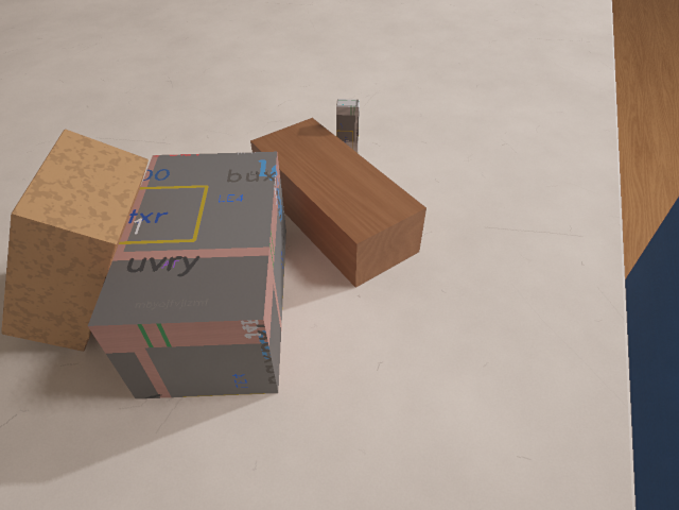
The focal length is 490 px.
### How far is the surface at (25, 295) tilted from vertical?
0°

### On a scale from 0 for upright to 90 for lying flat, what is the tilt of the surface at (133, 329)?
1°

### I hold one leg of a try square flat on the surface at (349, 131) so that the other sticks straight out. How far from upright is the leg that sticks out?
90°

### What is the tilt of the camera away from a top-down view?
43°

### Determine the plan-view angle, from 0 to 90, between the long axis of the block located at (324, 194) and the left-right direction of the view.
55°

